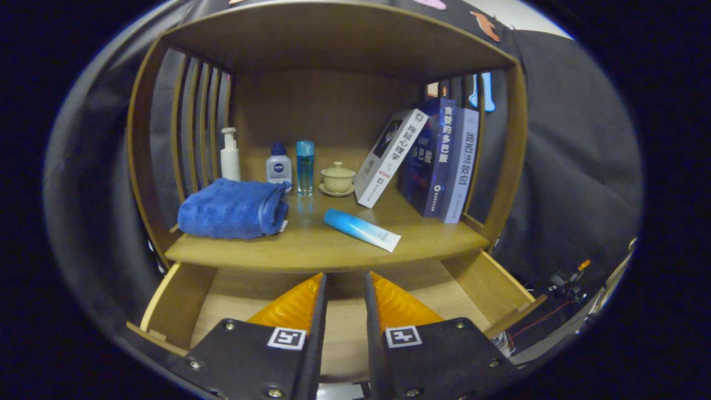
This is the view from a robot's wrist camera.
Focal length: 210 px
[request] I need the depth offset of the blue cap at (278, 148) relative to the pale blue-spined book at (463, 166), please.
[reply] 10.5 cm
[request] dist the rolled blue towel at (232, 209) to the white pump bottle at (231, 154)?
[reply] 20.5 cm
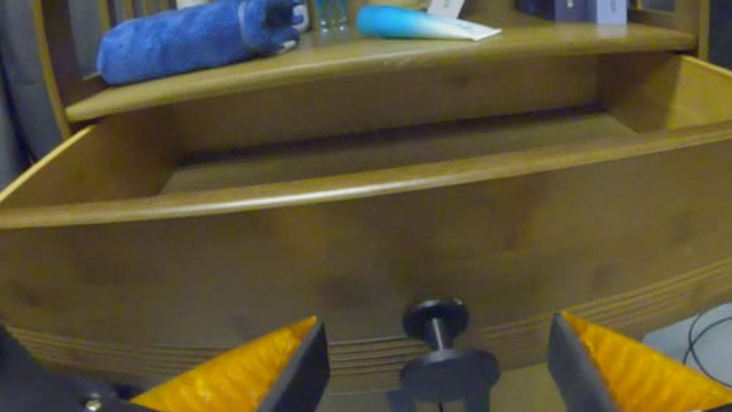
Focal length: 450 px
[request] dist pixel (299, 268) to pixel (481, 193)?
[reply] 7.4 cm
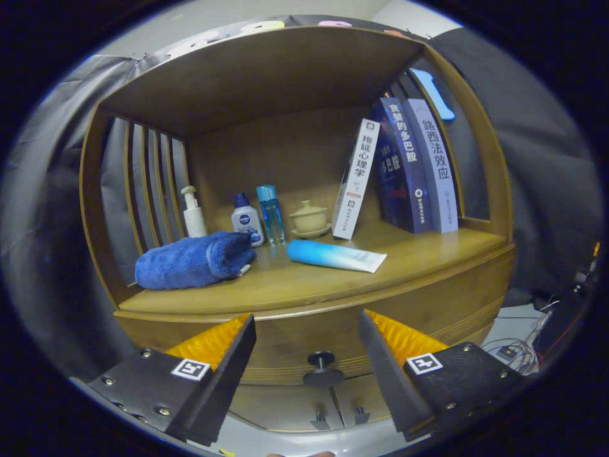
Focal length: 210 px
[request] dist pixel (222, 120) to the countertop at (301, 288)?
[reply] 48.6 cm
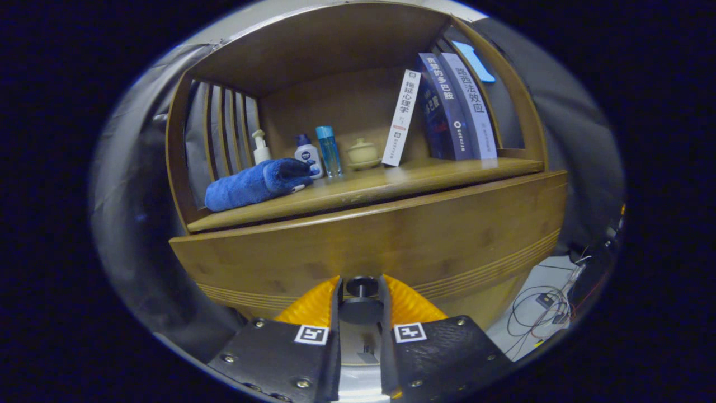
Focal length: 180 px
[request] dist pixel (476, 151) to pixel (231, 198)?
[reply] 39.8 cm
